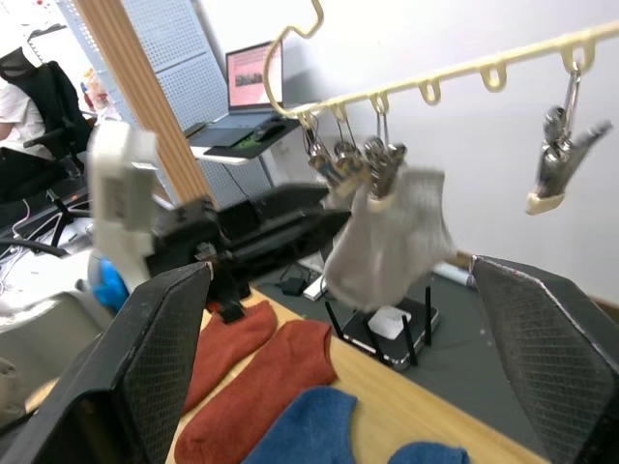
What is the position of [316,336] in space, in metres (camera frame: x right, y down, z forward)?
(0.007, 0.120, 0.419)

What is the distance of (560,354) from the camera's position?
0.227 ft

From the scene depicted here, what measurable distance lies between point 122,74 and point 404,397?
19.59 inches

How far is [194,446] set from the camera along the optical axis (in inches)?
13.88

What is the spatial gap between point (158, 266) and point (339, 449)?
0.231 meters

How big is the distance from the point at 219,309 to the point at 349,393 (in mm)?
204

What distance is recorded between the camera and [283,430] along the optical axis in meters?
0.340

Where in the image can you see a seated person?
(26, 117)

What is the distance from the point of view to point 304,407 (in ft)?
1.159

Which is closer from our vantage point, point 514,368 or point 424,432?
point 514,368

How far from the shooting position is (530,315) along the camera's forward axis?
0.258 feet

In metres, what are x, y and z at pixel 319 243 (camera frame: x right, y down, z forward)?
(0.005, 0.008, 0.215)

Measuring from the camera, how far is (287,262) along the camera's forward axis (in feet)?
0.698

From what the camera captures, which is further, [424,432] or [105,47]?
[105,47]

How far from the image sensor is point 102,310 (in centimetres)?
21.0

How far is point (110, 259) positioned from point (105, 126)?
6.3cm

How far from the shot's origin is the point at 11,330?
189 millimetres

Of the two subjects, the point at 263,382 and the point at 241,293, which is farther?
the point at 263,382
